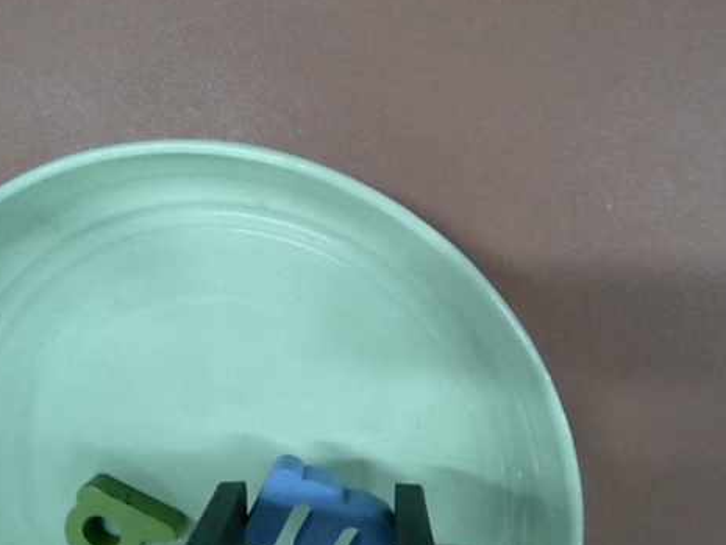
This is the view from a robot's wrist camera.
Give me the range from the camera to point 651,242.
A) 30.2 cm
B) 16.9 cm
B) 16.9 cm
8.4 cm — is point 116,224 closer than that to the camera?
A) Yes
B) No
B) No
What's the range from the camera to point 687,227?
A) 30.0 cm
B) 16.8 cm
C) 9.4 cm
B) 16.8 cm
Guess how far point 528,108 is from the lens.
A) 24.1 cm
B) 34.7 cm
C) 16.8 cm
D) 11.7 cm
C) 16.8 cm
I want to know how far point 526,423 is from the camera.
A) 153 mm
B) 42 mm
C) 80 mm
A) 153 mm
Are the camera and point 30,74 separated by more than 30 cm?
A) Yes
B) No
B) No
